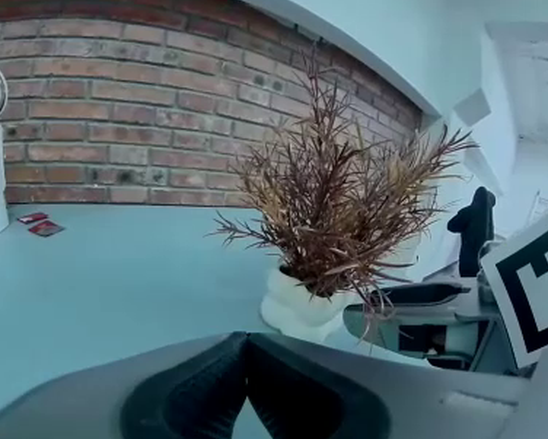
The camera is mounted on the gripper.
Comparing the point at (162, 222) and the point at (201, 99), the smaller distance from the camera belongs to the point at (162, 222).
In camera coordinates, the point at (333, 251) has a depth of 7.2 inches.
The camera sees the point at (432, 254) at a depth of 56.4 inches.
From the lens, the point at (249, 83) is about 24.8 inches away.
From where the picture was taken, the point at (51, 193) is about 16.3 inches away.
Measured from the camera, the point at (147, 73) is 18.4 inches away.
